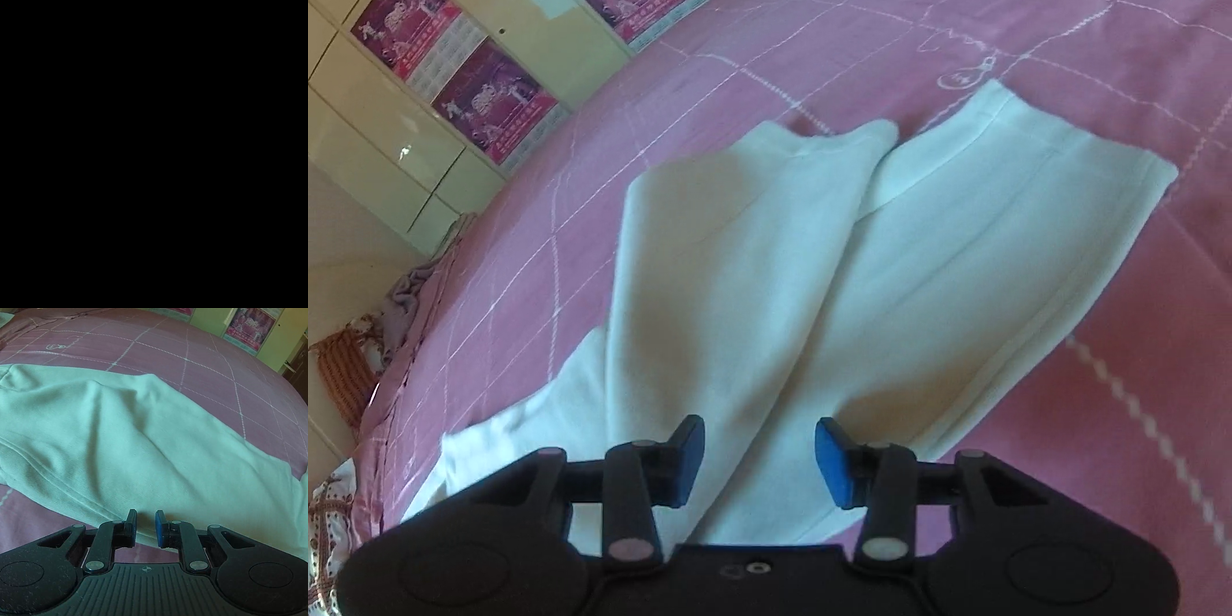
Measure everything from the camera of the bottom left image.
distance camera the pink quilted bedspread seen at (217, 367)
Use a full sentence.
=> In this image, the depth of the pink quilted bedspread seen at (217, 367) is roughly 19 in.
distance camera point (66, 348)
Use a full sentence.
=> In this image, the depth of point (66, 348) is roughly 14 in.
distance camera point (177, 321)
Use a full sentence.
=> In this image, the depth of point (177, 321) is roughly 35 in.
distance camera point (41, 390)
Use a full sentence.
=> In this image, the depth of point (41, 390) is roughly 8 in.
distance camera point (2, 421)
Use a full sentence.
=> In this image, the depth of point (2, 421) is roughly 7 in.
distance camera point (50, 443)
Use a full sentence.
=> In this image, the depth of point (50, 443) is roughly 7 in.
